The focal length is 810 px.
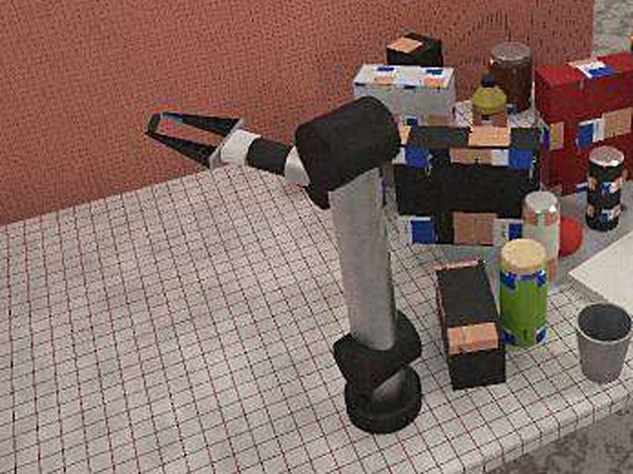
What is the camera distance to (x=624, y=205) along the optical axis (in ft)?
4.135

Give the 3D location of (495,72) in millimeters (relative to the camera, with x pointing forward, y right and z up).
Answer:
(1517, 340, 317)

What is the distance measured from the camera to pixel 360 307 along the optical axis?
35.93 inches

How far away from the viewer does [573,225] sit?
117.7 cm

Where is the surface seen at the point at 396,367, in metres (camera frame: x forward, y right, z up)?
(0.962, 0.094, -0.151)

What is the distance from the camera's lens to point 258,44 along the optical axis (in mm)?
1482

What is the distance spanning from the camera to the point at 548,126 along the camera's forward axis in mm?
1243

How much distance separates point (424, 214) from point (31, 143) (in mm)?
684

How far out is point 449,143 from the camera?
1168 mm

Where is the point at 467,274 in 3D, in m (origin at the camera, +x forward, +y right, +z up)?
(1.087, 0.202, -0.052)

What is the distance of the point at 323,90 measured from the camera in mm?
1574

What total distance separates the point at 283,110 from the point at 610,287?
0.735 meters

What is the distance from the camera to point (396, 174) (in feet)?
3.965

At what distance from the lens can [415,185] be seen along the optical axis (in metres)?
1.213
